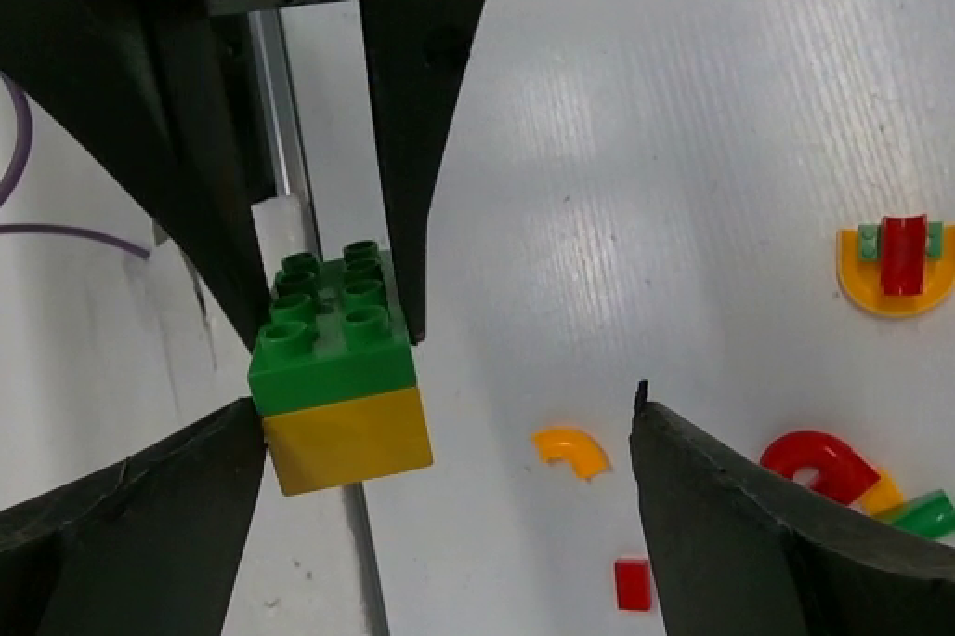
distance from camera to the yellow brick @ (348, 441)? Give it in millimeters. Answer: 145 millimeters from the camera.
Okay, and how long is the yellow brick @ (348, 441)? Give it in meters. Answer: I'd put the yellow brick @ (348, 441) at 0.03 meters.
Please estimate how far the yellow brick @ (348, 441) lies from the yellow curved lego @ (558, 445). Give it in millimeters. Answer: roughly 257 millimeters
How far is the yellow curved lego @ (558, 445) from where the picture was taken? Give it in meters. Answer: 0.39 meters, roughly.
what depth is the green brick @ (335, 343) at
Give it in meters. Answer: 0.14 meters.
